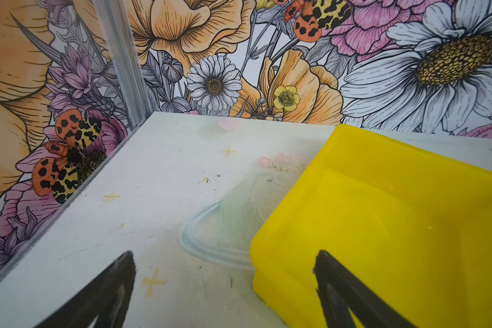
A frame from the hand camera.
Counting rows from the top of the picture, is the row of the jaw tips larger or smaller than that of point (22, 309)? smaller
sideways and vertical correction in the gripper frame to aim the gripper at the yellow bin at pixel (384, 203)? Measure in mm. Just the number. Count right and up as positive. [225, -80]
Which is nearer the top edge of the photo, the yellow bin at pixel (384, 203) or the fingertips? the yellow bin at pixel (384, 203)
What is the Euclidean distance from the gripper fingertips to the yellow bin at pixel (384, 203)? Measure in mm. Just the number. 277
